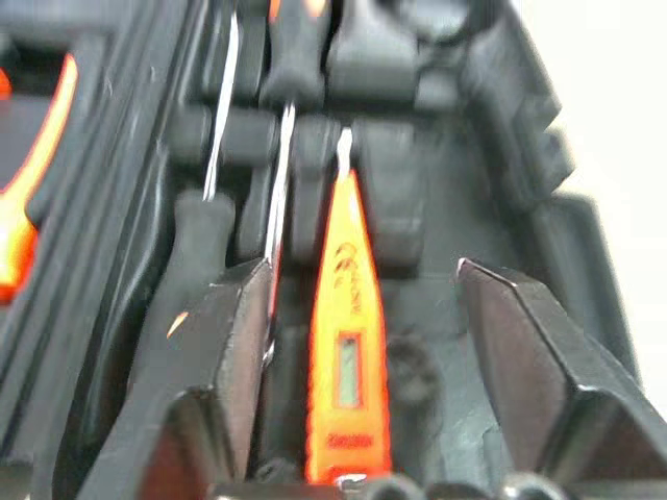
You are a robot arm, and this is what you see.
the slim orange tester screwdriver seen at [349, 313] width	1.8 centimeters
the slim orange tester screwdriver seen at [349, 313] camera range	10.4 centimeters
